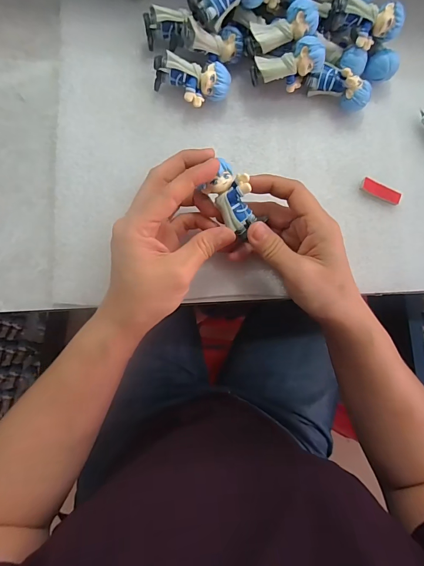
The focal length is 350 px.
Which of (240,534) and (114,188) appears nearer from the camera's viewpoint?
(240,534)

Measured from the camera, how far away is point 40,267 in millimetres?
288

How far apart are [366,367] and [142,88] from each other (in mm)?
300

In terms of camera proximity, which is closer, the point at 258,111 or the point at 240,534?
the point at 240,534

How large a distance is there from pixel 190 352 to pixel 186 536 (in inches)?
11.46

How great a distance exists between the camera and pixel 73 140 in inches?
11.13

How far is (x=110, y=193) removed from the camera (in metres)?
0.29

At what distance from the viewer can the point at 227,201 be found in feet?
0.81

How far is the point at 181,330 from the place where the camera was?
0.50m

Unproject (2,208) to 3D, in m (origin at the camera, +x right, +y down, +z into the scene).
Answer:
(-0.170, -0.062, 0.288)

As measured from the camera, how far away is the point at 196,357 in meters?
0.52

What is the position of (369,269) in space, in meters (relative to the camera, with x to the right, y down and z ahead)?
(0.140, -0.013, 0.300)

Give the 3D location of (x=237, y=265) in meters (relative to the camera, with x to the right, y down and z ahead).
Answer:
(0.022, -0.016, 0.293)

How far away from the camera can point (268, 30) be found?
263 mm

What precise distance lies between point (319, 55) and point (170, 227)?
186 mm

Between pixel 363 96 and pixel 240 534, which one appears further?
pixel 363 96

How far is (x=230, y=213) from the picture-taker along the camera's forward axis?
0.25 metres

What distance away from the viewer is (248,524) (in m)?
0.22

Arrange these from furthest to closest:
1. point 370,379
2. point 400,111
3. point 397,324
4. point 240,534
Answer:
point 397,324 > point 400,111 > point 370,379 > point 240,534

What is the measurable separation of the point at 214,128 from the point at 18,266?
200 millimetres

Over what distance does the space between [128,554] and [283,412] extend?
0.28 metres

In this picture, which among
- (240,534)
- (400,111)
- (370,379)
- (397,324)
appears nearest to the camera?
(240,534)

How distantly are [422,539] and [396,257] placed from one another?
21.1 centimetres
